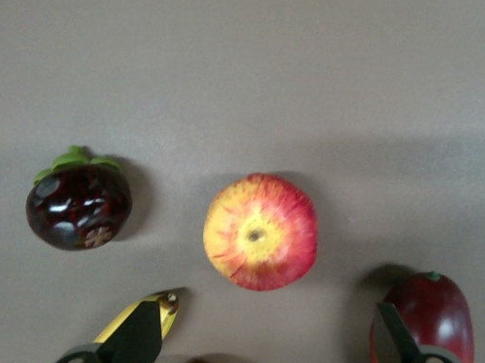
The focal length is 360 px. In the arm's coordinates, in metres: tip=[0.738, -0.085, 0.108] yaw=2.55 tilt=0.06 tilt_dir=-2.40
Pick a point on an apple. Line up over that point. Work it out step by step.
Apple: at (261, 219)
Where the gripper would land: (271, 289)
Error right in the picture ≈ -0.005 m
Error up in the picture ≈ 0.041 m
Picture right, in the arm's axes = (cos(yaw), sin(yaw)) = (cos(2.55), sin(2.55)) = (-0.830, 0.558)
Picture up, in the arm's axes = (-sin(yaw), cos(yaw)) = (-0.558, -0.830)
Move = error right × picture right + error up × picture up = -0.005 × (-0.830, 0.558) + 0.041 × (-0.558, -0.830) = (-0.019, -0.037) m
Target = tip + move = (0.738, -0.085) + (-0.019, -0.037) = (0.719, -0.122) m
Distance to move = √((-0.019)² + (-0.037)²) = 0.042 m
Lined up to begin with (within 0.02 m)? 0.042 ≥ 0.02, so no
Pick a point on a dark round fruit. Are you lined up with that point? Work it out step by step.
Dark round fruit: at (78, 207)
Where the gripper would land: (271, 289)
Error right in the picture ≈ -0.119 m
Error up in the picture ≈ 0.049 m
Picture right, in the arm's axes = (cos(yaw), sin(yaw)) = (cos(2.55), sin(2.55)) = (-0.830, 0.558)
Picture up, in the arm's axes = (-sin(yaw), cos(yaw)) = (-0.558, -0.830)
Move = error right × picture right + error up × picture up = -0.119 × (-0.830, 0.558) + 0.049 × (-0.558, -0.830) = (0.071, -0.107) m
Target = tip + move = (0.738, -0.085) + (0.071, -0.107) = (0.809, -0.192) m
Distance to move = √(0.071² + (-0.107)²) = 0.128 m
Lined up (within 0.02 m)? 0.128 ≥ 0.02, so no
